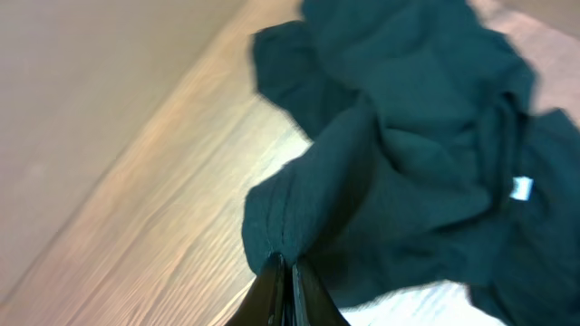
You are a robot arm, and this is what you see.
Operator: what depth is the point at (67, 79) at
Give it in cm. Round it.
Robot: 43 centimetres
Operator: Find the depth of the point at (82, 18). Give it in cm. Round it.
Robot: 40 centimetres
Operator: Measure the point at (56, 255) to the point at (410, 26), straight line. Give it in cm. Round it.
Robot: 79 centimetres
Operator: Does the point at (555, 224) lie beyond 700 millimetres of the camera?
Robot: no
